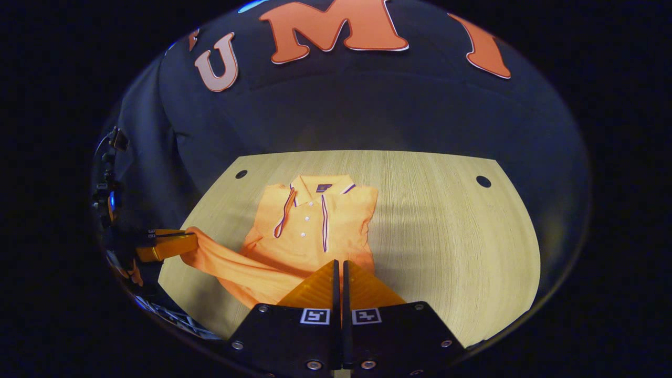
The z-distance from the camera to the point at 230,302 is 22.2 centimetres.
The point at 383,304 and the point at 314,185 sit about 39.4 centimetres from each other.
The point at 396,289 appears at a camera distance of 22.7 centimetres.
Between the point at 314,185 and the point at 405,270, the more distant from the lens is the point at 314,185.
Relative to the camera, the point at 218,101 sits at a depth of 43.3 centimetres.
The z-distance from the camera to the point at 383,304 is 7.7 centimetres.
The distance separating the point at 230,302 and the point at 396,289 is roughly 32.3 centimetres.
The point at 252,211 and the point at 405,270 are 39.4 centimetres apart.
